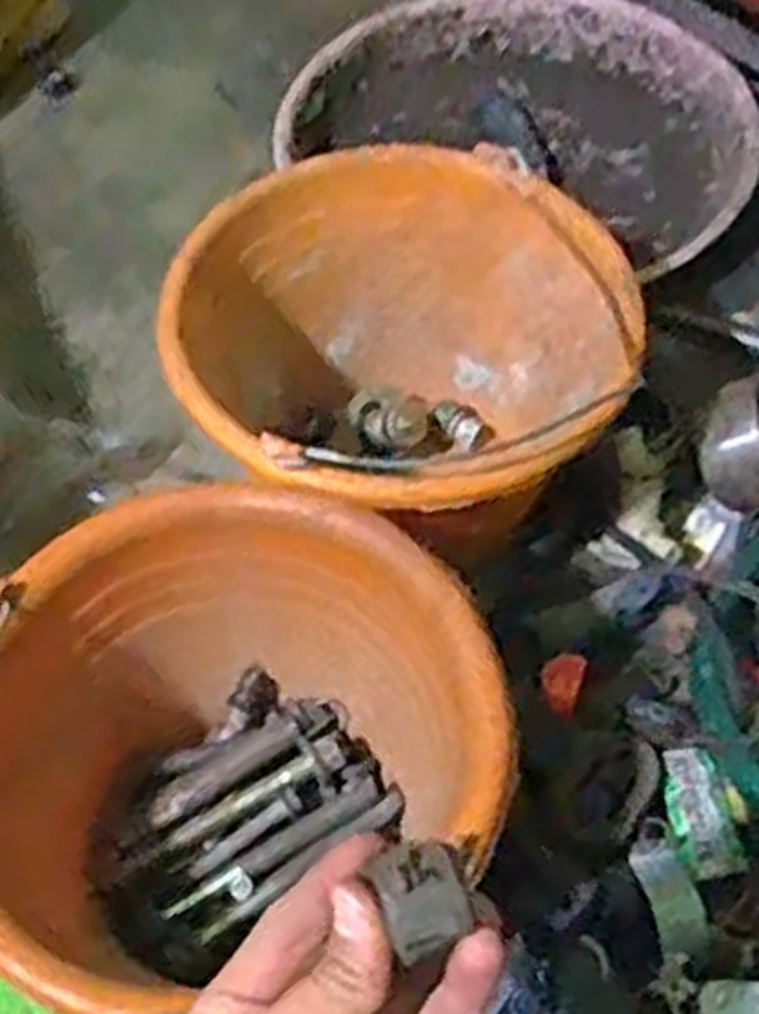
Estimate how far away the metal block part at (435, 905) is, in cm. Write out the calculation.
Edge pixels: (390, 844), (445, 955)
True size ≈ 3.1 cm
Size in the image = √((445 − 390)² + (955 − 844)²) = 124 px
Focal length ≈ 1200 px
Distance = focal length × true size ÷ size in the image = 1200 × 3.1 ÷ 124 = 30.0 cm
